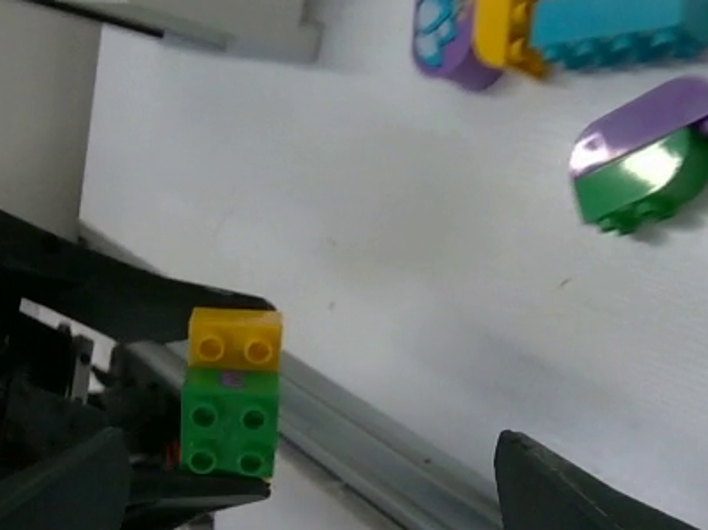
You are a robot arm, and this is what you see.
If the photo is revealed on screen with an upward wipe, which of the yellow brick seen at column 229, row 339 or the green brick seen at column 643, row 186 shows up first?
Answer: the yellow brick
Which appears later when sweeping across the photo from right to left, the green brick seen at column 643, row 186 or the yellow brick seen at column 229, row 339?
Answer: the yellow brick
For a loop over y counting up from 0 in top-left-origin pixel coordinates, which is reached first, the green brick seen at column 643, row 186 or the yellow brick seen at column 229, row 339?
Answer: the green brick
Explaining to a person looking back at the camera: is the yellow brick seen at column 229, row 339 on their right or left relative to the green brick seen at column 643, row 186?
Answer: right
